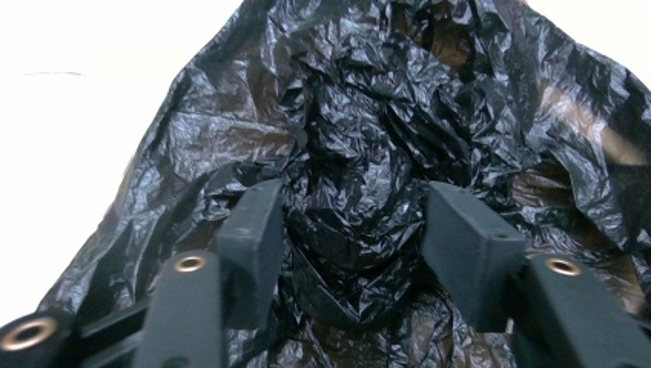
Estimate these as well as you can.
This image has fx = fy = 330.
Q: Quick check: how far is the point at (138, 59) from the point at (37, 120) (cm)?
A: I'd say 7.0 cm.
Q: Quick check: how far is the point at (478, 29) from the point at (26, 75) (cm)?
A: I'd say 26.9 cm.
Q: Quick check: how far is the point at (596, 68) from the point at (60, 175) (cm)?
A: I'd say 26.4 cm.
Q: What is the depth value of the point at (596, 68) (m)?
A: Close to 0.146 m.
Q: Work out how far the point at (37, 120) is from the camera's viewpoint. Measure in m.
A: I'd say 0.194 m.
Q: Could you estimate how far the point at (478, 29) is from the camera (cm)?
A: Roughly 14.7 cm.
